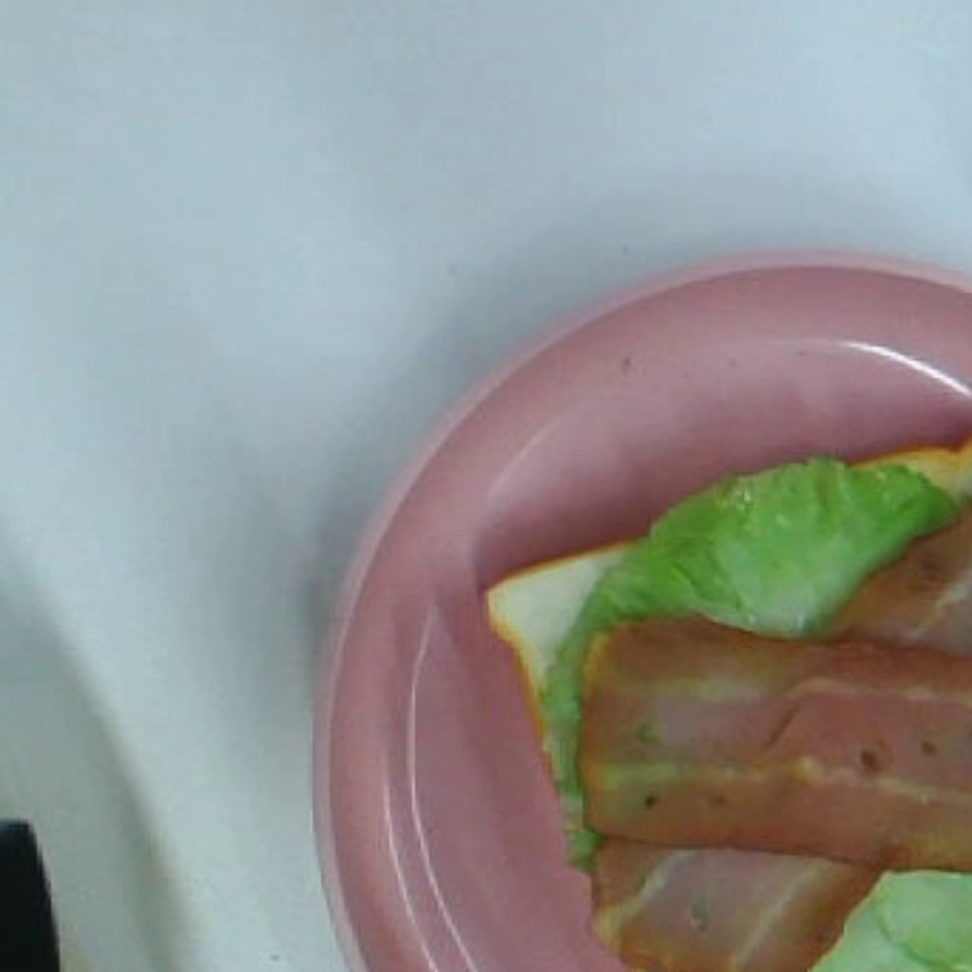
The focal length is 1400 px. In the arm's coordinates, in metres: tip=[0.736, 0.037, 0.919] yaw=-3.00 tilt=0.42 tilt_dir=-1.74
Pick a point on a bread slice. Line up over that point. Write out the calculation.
Bread slice: pixel (538, 603)
Where the gripper would land: (480, 718)
Error right in the picture ≈ 0.010 m
Error up in the picture ≈ 0.025 m
Picture right, in the arm's axes = (cos(yaw), sin(yaw)) = (cos(-3.00), sin(-3.00)) = (-0.990, -0.141)
Picture up, in the arm's axes = (-sin(yaw), cos(yaw)) = (0.141, -0.990)
Move = error right * picture right + error up * picture up = 0.010 * (-0.990, -0.141) + 0.025 * (0.141, -0.990) = (-0.006, -0.026) m
Target = tip + move = (0.736, 0.037) + (-0.006, -0.026) = (0.730, 0.011) m
Distance to move = sqrt((-0.006)^2 + (-0.026)^2) = 0.027 m
Lined up before the move (within 0.02 m)? 0.027 >= 0.02, so no
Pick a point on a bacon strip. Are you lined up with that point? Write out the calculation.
Bacon strip: pixel (871, 754)
Where the gripper would land: (480, 718)
Error right in the picture ≈ 0.076 m
Error up in the picture ≈ -0.004 m
Picture right, in the arm's axes = (cos(yaw), sin(yaw)) = (cos(-3.00), sin(-3.00)) = (-0.990, -0.141)
Picture up, in the arm's axes = (-sin(yaw), cos(yaw)) = (0.141, -0.990)
Move = error right * picture right + error up * picture up = 0.076 * (-0.990, -0.141) + (-0.004) * (0.141, -0.990) = (-0.076, -0.007) m
Target = tip + move = (0.736, 0.037) + (-0.076, -0.007) = (0.660, 0.030) m
Distance to move = sqrt((-0.076)^2 + (-0.007)^2) = 0.076 m
Lined up (within 0.02 m)? 0.076 >= 0.02, so no
